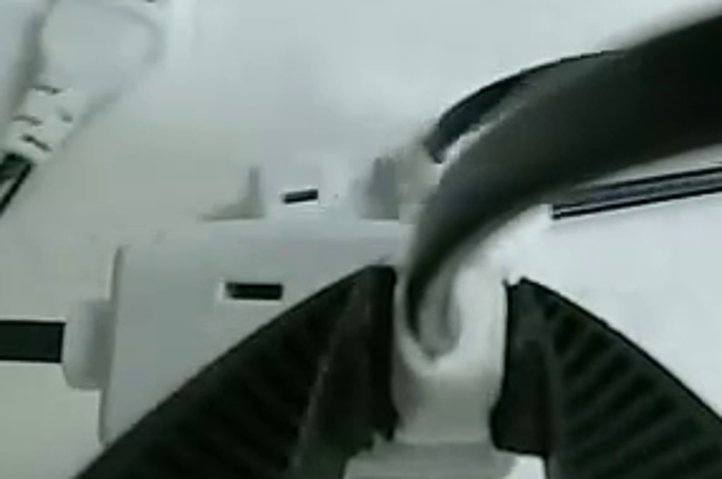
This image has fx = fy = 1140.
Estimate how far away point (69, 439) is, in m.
0.212
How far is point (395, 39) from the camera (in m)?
0.241
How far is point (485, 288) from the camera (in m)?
0.124
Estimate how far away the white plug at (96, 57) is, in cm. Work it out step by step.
True size ≈ 2.3 cm
Edges: (39, 39), (145, 74)
Size in the image = √((145 - 39)² + (74 - 39)²) = 112 px
Depth = focal length × true size / size in the image = 1140 × 2.3 / 112 = 23.4 cm
